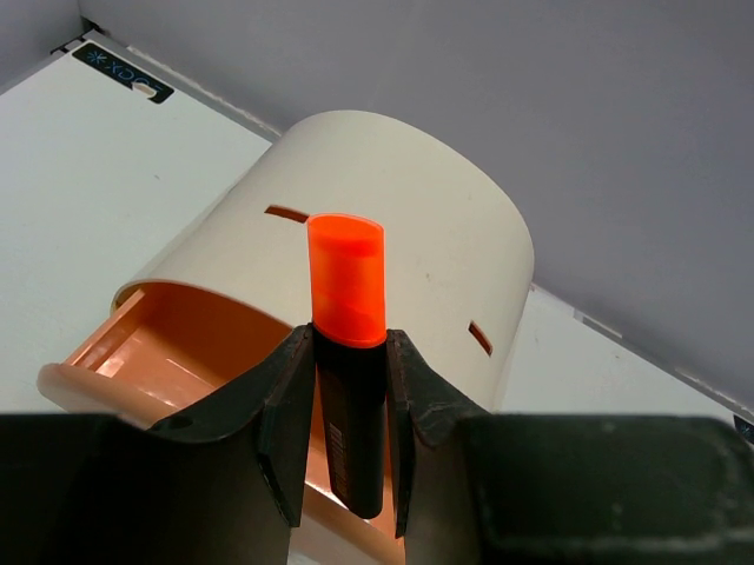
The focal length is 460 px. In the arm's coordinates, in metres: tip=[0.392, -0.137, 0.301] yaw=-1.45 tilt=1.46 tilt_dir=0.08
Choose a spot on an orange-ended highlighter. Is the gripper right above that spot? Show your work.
Orange-ended highlighter: at (346, 244)
Going straight down, the gripper lands at: (351, 338)
Offset right in the picture ≈ -0.016 m
Offset up in the picture ≈ 0.007 m
Picture right, in the arm's axes = (cos(yaw), sin(yaw)) = (cos(-1.45), sin(-1.45)) = (0.121, -0.993)
Picture up, in the arm's axes = (-sin(yaw), cos(yaw)) = (0.993, 0.121)
Move = offset right × picture right + offset up × picture up = -0.016 × (0.121, -0.993) + 0.007 × (0.993, 0.121) = (0.005, 0.017) m
Goal = tip + move = (0.392, -0.137) + (0.005, 0.017) = (0.397, -0.120) m
Distance to move = √(0.005² + 0.017²) = 0.018 m
Lined up (within 0.02 m)? 0.018 < 0.02, so yes
